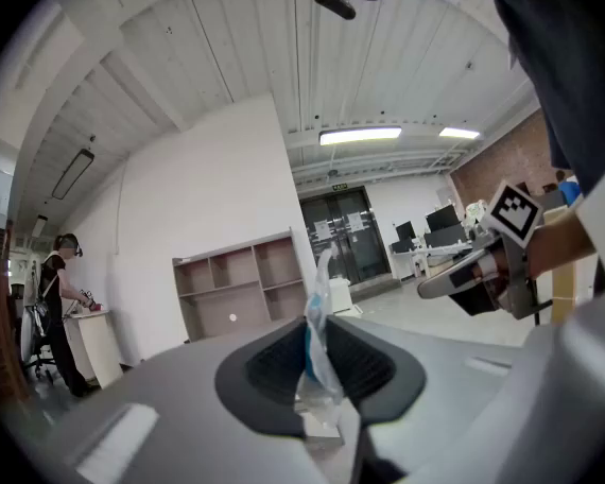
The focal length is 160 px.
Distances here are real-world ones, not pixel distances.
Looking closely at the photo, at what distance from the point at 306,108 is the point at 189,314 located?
242.6 cm

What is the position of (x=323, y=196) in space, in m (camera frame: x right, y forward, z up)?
(0.495, 3.743, 1.091)

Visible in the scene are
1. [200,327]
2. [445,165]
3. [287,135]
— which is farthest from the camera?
[445,165]

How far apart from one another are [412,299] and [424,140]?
10.428 ft

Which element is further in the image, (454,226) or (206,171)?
(454,226)

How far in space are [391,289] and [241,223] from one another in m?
3.387

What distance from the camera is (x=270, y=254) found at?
3.492 feet

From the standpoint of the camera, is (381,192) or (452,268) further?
(381,192)

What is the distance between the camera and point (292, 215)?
1.103 meters

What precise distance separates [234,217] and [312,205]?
2879mm

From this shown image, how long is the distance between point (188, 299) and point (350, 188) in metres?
3.912

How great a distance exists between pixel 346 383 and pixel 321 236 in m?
3.643

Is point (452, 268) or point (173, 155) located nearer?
point (452, 268)

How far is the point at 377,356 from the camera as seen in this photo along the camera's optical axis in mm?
60

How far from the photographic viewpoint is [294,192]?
44.38 inches

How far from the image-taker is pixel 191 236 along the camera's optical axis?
1105 millimetres

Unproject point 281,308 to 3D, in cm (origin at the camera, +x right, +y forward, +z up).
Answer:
(-13.9, 101.2, -44.0)

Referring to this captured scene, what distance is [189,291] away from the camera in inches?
39.92

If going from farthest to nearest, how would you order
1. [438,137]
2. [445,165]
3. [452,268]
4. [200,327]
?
[445,165] > [438,137] > [200,327] > [452,268]

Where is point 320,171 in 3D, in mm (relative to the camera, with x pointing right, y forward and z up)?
(322, 2838, 1329)

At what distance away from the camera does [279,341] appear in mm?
79

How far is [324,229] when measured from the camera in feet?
12.178

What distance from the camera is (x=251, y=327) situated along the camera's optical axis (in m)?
1.001
